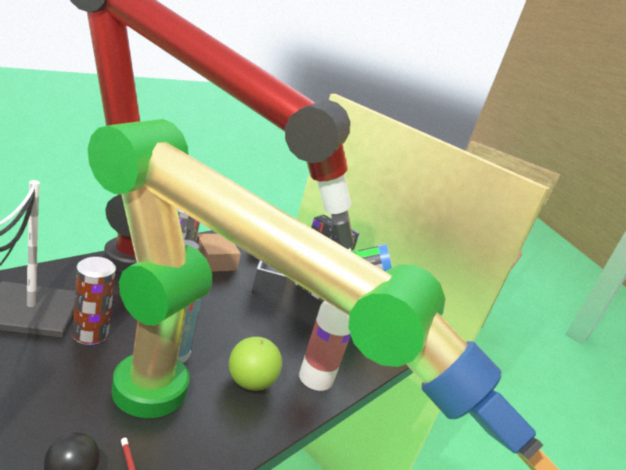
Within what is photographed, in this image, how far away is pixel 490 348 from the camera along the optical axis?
8.070ft

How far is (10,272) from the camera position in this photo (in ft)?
2.977

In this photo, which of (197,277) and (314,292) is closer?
(314,292)

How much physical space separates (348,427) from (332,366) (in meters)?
0.749

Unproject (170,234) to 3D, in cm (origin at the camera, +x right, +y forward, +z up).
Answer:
(-17.5, 63.2, 0.0)

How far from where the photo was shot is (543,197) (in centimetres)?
102.8

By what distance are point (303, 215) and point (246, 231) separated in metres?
0.917

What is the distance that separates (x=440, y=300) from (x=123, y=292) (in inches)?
15.33

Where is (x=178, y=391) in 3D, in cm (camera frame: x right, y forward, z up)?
(-18.8, 71.9, -21.9)

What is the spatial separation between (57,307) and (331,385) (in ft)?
1.536

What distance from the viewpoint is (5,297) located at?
0.826 m

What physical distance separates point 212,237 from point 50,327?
0.400m

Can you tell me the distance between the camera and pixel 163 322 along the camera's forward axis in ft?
2.165

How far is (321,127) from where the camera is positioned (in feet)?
2.320

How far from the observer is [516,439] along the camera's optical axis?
1.538ft

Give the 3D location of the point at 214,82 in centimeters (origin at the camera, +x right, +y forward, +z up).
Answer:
(-15.1, 78.1, 23.2)

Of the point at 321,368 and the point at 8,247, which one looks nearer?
the point at 8,247

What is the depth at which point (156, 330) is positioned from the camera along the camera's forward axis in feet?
2.180

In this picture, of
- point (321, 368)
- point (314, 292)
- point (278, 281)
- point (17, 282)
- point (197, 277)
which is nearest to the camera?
point (314, 292)

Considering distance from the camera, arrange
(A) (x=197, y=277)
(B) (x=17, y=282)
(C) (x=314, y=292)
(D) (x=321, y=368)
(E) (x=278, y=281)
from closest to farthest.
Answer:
(C) (x=314, y=292)
(A) (x=197, y=277)
(D) (x=321, y=368)
(B) (x=17, y=282)
(E) (x=278, y=281)

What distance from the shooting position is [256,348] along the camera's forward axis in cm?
77.9

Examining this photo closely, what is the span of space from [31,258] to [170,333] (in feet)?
0.923
